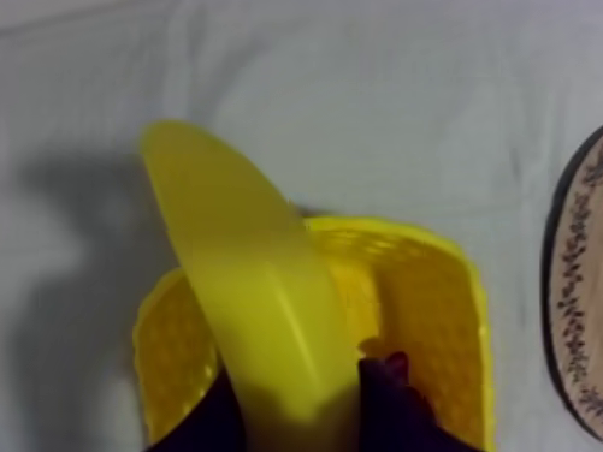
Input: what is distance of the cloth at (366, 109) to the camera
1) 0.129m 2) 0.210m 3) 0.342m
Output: 3)
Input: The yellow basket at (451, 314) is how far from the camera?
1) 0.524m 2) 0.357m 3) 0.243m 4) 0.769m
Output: 3)
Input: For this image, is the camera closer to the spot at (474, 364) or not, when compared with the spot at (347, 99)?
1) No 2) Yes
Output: 2)
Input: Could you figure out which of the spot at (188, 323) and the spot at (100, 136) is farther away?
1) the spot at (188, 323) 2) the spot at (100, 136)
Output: 2)
